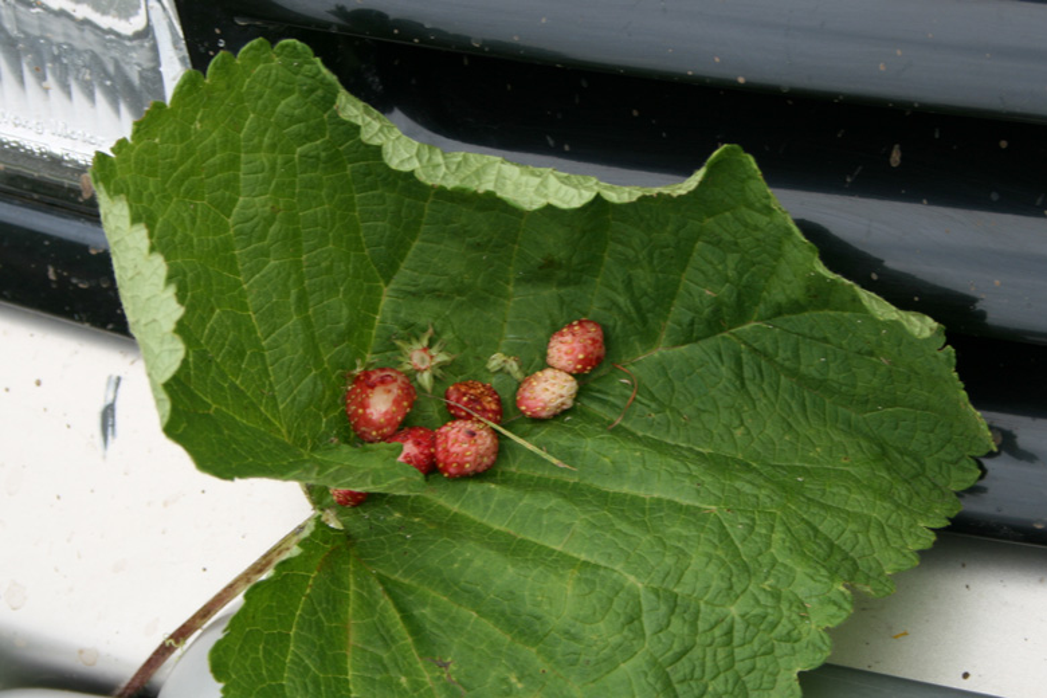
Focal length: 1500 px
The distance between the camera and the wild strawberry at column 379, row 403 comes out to 0.292 metres.
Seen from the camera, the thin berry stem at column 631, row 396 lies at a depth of 0.302 metres.
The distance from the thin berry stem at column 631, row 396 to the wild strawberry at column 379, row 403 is 0.051 metres.
